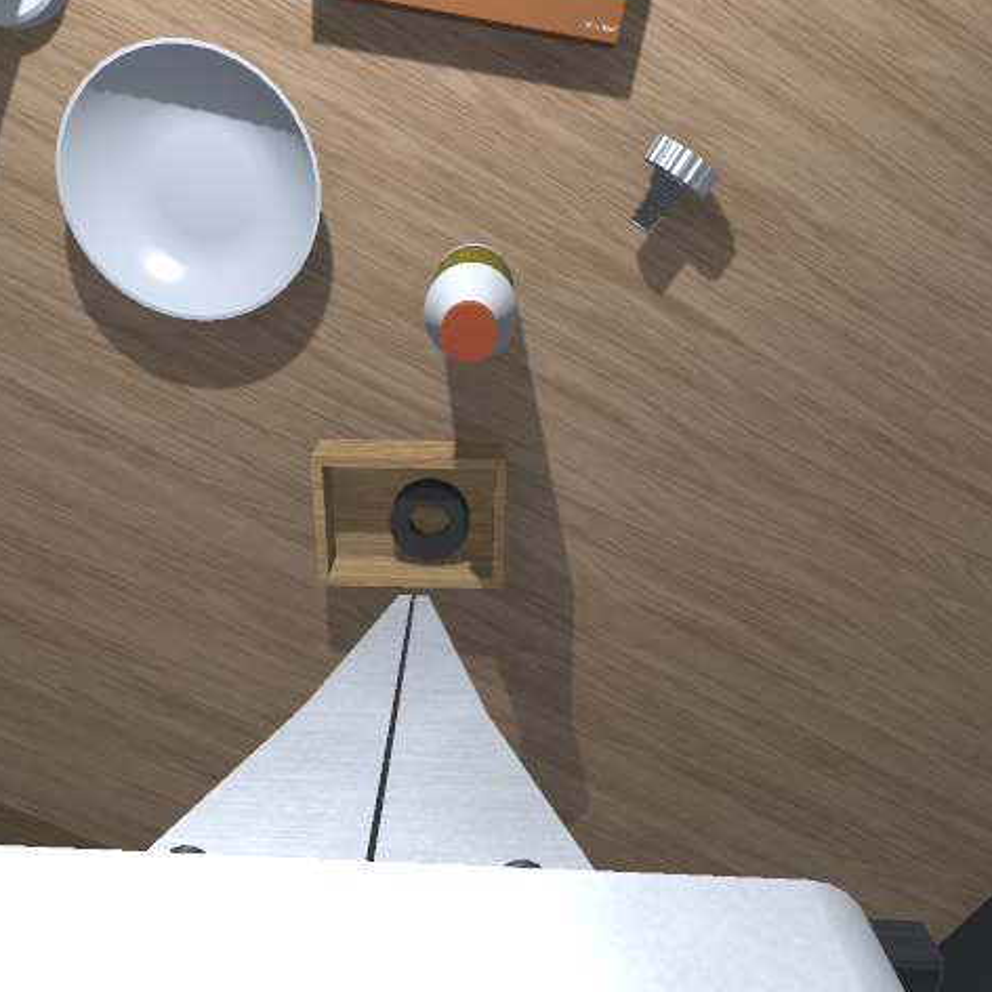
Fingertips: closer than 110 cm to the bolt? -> Yes.
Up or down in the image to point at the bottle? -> up
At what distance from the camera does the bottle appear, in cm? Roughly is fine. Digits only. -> 43
